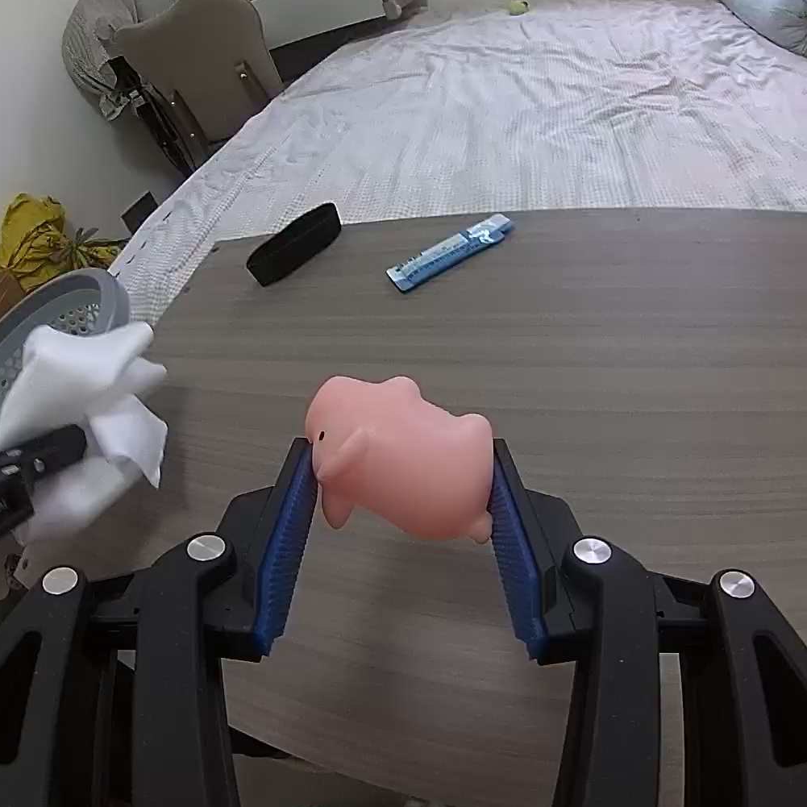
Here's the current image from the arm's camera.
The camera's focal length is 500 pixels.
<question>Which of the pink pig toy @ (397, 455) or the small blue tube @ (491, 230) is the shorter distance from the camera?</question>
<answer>pink pig toy</answer>
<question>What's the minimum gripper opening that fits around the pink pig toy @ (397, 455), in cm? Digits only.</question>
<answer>3.9</answer>
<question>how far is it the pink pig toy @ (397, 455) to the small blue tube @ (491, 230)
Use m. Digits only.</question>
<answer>0.223</answer>
